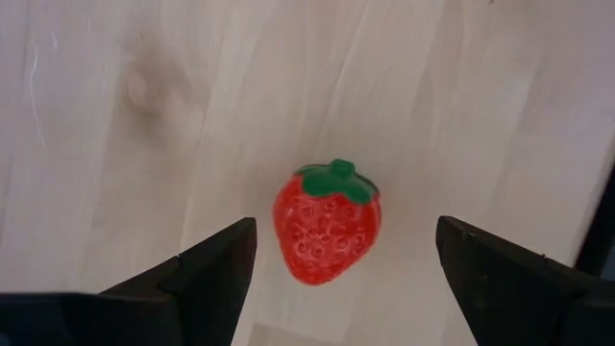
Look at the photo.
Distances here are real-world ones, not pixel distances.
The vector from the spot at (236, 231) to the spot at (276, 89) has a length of 7.2 centimeters.
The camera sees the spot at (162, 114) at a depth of 14.3 centimeters.
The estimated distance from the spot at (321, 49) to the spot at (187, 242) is 10.9 centimeters.
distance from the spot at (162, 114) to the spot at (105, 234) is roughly 6.8 centimeters
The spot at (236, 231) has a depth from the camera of 8.8 centimeters.
